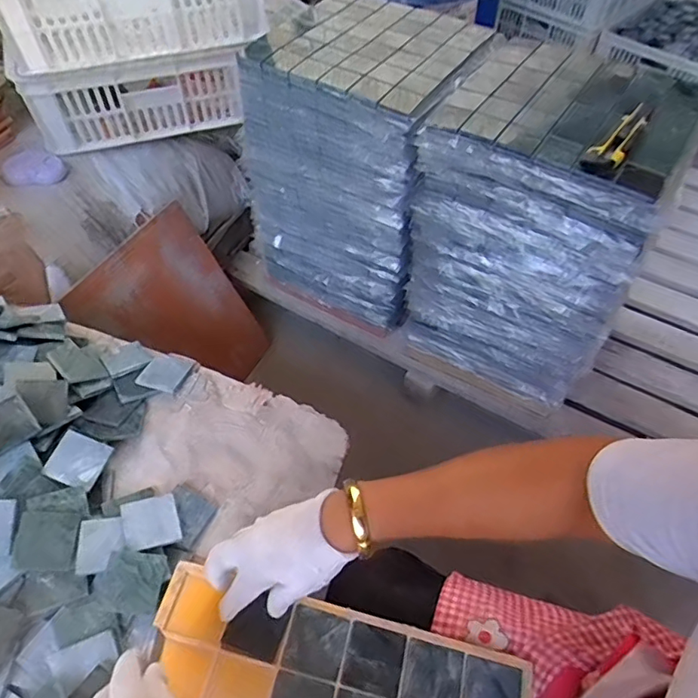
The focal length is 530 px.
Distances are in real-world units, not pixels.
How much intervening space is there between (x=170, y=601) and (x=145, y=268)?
66.6 cm

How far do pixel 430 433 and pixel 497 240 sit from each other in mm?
485

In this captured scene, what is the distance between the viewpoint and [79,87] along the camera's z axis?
2.922ft

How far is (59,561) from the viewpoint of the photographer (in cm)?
48.5

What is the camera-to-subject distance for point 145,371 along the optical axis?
2.045 ft

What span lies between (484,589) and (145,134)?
954mm

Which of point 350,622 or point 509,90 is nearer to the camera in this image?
point 350,622

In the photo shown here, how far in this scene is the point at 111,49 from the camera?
851mm

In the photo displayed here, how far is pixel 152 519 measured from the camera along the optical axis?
51.2 cm

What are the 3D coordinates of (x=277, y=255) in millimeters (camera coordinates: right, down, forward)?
(-157, -206, 1182)

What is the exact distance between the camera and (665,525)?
346 millimetres

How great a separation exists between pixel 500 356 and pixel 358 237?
360mm

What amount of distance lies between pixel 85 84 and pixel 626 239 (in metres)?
0.88

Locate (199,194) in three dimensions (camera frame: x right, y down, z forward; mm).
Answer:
(-307, -316, 1096)

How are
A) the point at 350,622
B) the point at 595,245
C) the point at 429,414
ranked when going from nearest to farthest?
the point at 350,622, the point at 595,245, the point at 429,414

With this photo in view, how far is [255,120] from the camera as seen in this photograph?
2.995 ft

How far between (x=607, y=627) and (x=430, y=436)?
0.69 meters

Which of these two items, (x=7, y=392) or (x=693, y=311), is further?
(x=693, y=311)

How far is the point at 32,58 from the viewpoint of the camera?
0.82 m

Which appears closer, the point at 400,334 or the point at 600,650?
the point at 600,650

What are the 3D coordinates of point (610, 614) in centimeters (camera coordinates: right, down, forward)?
(24.9, 25.2, 50.8)

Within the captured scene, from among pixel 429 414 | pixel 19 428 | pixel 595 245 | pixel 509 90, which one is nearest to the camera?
pixel 19 428

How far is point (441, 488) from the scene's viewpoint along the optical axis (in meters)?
0.43
